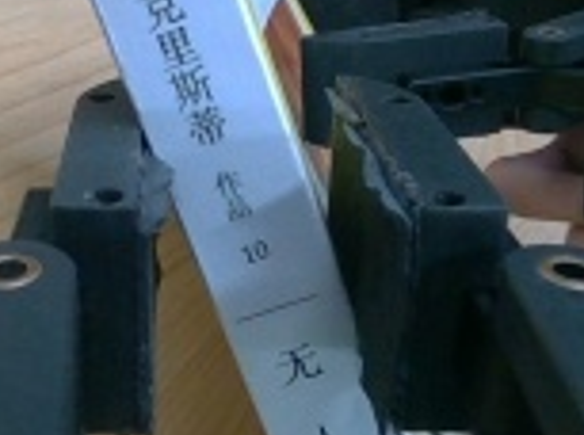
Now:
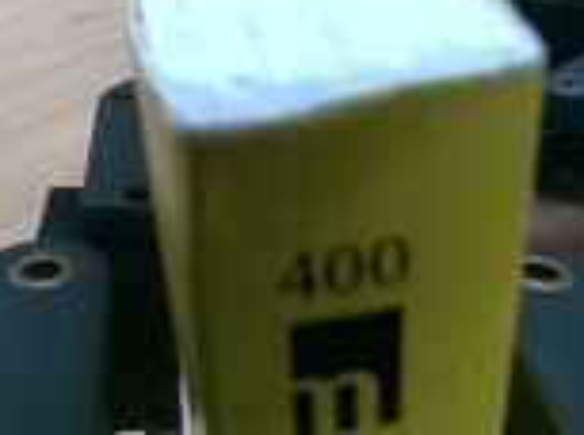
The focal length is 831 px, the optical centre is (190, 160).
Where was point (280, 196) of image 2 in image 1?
moved
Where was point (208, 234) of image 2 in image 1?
on the gripper
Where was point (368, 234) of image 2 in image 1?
moved
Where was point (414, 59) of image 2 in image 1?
moved
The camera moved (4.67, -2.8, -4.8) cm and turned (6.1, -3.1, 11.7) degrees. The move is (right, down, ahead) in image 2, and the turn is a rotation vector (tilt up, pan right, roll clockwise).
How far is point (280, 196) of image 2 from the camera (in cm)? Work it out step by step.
In image 1: it moved, so can't triangulate
Depth by eye: about 4.3 cm
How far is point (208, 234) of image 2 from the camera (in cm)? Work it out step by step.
In image 1: it moves with the camera, so can't triangulate
Depth by eye: about 4.4 cm
